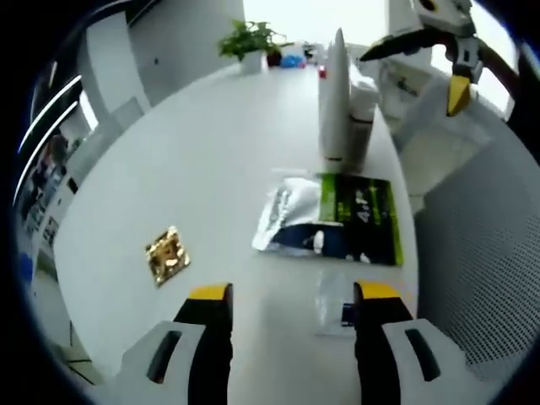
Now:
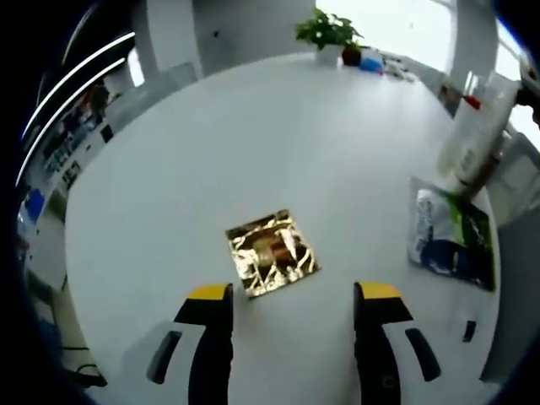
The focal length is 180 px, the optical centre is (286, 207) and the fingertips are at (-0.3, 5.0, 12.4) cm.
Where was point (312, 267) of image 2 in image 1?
[185, 266]
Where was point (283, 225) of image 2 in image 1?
[172, 238]
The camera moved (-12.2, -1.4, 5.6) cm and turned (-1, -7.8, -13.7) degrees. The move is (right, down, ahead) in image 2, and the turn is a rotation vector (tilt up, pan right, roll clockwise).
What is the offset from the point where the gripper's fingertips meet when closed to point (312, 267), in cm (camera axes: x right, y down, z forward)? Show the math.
Match in image 1: (185, 266)
Lens distortion: too large to triangulate
Estimated depth ~ 13.4 cm
Right of the camera = (x - centre x) * depth / focal length = (312 - 286) * 13.4 / 180 = 1.9 cm
Down from the camera = (y - centre y) * depth / focal length = (267 - 207) * 13.4 / 180 = 4.5 cm
Offset = (right, down, depth) - fingertips = (1.9, 4.5, 13.4) - (-0.3, 5.0, 12.4) = (2.2, -0.5, 1.0) cm
Between the fingers? maybe
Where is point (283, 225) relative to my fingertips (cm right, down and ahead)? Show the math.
Match in image 1: (172, 238)
Lens distortion: too large to triangulate
Estimated depth ~ 15.8 cm
Right of the camera = (x - centre x) * depth / focal length = (283 - 286) * 15.8 / 180 = -0.3 cm
Down from the camera = (y - centre y) * depth / focal length = (225 - 207) * 15.8 / 180 = 1.6 cm
Offset = (right, down, depth) - fingertips = (-0.3, 1.6, 15.8) - (-0.3, 5.0, 12.4) = (0.0, -3.4, 3.4) cm
Between the fingers? no
